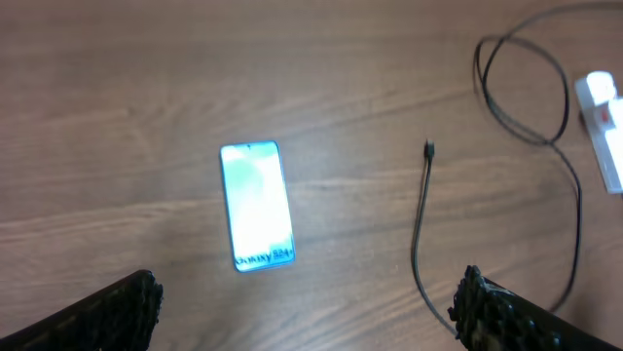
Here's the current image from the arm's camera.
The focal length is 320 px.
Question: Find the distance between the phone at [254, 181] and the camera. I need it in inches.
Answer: 15.9 in

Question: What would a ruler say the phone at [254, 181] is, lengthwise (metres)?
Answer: 0.159 m

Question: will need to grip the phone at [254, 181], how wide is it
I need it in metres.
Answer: 0.075 m

